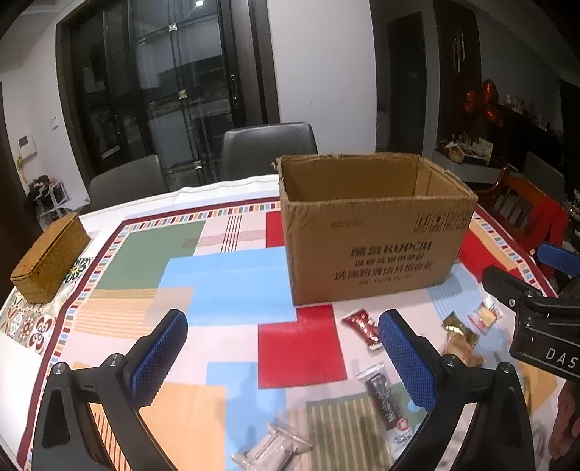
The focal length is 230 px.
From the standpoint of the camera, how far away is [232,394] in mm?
200

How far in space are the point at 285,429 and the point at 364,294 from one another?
7.46 inches

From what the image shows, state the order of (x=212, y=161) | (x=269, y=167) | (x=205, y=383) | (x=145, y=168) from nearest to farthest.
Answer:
1. (x=205, y=383)
2. (x=145, y=168)
3. (x=269, y=167)
4. (x=212, y=161)

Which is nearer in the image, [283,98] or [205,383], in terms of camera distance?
[205,383]

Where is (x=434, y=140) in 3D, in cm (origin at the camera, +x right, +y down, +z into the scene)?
(159.9, -106.2, 207.2)

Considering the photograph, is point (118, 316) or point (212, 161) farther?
point (212, 161)

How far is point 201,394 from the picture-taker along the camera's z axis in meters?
0.199

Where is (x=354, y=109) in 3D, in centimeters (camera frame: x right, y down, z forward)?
(38.4, -74.8, 119.5)

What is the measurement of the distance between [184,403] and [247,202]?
442 mm

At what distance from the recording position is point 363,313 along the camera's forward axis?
255mm

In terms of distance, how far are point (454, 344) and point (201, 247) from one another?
425mm

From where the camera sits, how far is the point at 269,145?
33.94 inches

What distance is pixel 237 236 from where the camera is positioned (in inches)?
17.09

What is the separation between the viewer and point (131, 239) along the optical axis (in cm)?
46.3

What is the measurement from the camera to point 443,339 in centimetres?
22.4

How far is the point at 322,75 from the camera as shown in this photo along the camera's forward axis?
1.069m

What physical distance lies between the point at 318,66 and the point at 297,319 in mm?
1299

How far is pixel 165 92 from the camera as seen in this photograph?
112.0cm

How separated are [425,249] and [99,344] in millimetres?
475

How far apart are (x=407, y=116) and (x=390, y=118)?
47.4 centimetres

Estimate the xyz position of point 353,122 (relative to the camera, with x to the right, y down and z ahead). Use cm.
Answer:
(38.0, -67.9, 124.5)

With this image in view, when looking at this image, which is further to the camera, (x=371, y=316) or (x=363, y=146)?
(x=363, y=146)

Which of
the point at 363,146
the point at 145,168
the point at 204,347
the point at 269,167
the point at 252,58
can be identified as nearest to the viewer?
the point at 204,347
